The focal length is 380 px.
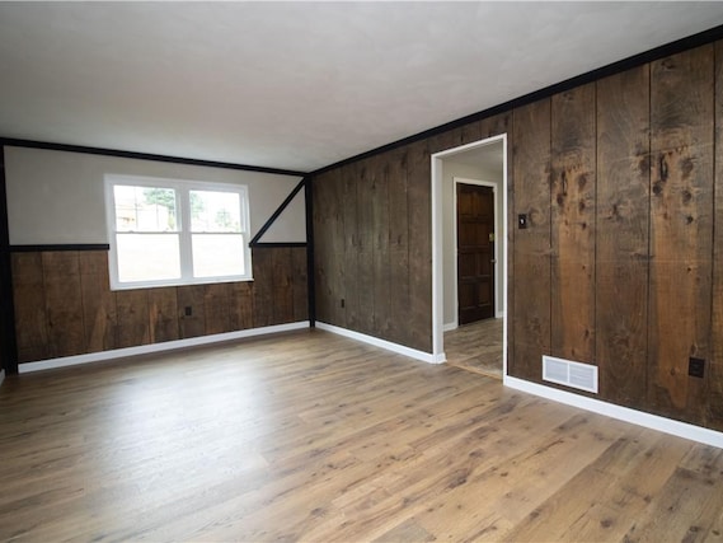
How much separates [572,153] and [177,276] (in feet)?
15.5

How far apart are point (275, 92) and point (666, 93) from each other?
269cm

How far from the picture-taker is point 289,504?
191 centimetres

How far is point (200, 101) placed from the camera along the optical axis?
3087mm

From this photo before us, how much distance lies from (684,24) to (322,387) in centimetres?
358

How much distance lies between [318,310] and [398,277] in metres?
2.03

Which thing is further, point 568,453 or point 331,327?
point 331,327

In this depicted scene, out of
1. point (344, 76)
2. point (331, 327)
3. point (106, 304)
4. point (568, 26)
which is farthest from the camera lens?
point (331, 327)

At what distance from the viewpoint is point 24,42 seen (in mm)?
2184

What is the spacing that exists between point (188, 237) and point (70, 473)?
3372 millimetres

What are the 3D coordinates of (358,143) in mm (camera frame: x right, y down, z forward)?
(-27, -1503, 4426)

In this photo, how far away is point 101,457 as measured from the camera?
94.1 inches

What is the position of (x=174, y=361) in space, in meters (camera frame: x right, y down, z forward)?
(-2.16, 1.04, 4.39)

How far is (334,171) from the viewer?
218 inches

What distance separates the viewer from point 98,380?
12.5 feet

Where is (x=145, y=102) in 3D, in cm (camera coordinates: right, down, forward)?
(-175, -137, 309)

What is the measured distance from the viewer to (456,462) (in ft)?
7.31

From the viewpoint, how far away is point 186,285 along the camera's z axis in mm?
5084

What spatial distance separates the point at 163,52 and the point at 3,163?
3084mm

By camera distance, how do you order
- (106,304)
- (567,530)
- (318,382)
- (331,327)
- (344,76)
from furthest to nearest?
(331,327), (106,304), (318,382), (344,76), (567,530)

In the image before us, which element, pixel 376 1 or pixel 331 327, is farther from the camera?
pixel 331 327

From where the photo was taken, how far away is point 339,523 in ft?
5.77

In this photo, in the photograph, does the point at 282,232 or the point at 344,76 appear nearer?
the point at 344,76
